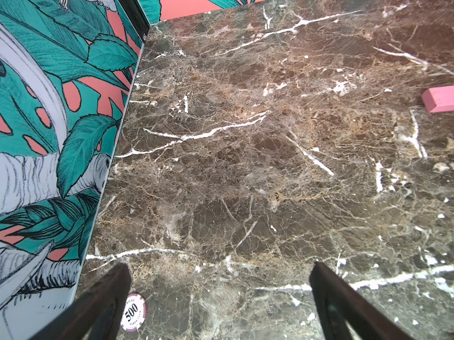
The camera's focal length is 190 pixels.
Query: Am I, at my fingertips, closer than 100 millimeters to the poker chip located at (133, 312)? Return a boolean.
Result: False
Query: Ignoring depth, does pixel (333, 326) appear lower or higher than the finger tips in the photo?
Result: Lower
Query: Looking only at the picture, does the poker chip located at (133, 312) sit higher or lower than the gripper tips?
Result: Lower
